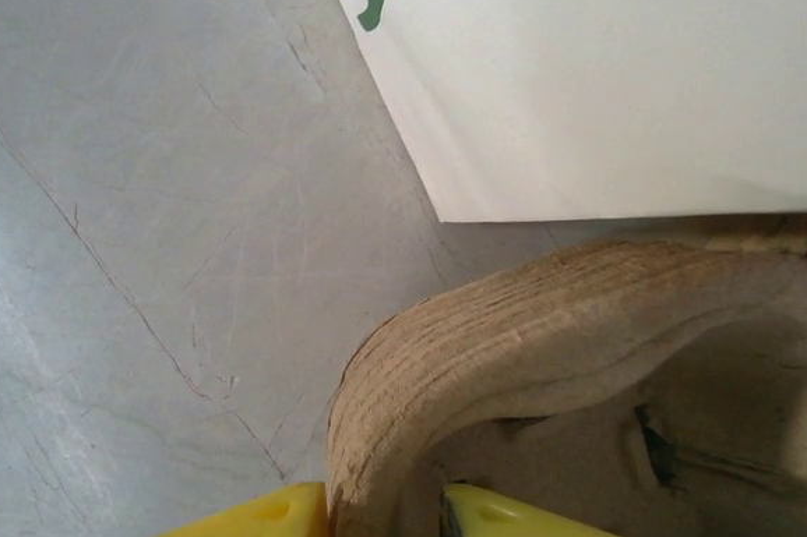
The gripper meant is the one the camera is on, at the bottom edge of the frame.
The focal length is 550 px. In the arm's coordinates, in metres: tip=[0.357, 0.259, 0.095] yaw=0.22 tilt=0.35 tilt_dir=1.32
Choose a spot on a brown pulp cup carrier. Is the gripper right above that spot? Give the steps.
Brown pulp cup carrier: pixel (527, 384)
Spot straight below the gripper: (384, 512)
Offset right in the picture ≈ 0.021 m
Offset up in the picture ≈ 0.024 m
Picture right, in the arm's axes = (cos(yaw), sin(yaw)) = (cos(0.22), sin(0.22)) = (0.976, 0.218)
Picture up, in the arm's axes = (-sin(yaw), cos(yaw)) = (-0.218, 0.976)
Move = offset right * picture right + offset up * picture up = 0.021 * (0.976, 0.218) + 0.024 * (-0.218, 0.976) = (0.015, 0.028) m
Goal = tip + move = (0.357, 0.259) + (0.015, 0.028) = (0.372, 0.287) m
Length of the move = sqrt(0.015^2 + 0.028^2) = 0.032 m
Lined up (within 0.02 m)? 0.032 >= 0.02, so no
